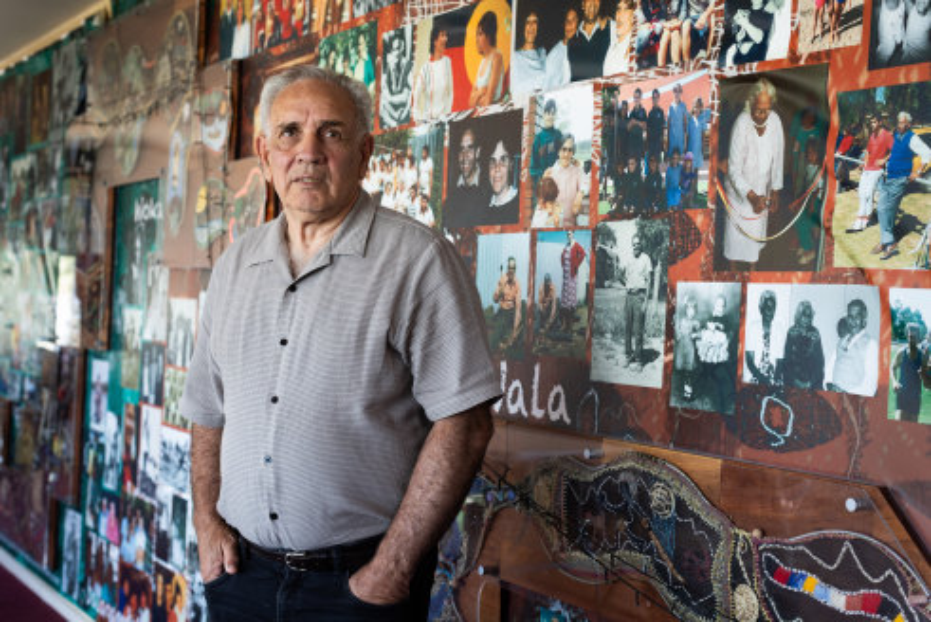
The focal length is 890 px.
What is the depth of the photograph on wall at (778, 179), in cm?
140.3
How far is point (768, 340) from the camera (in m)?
1.41
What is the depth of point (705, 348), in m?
1.50
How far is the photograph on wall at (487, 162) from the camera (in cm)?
193.1
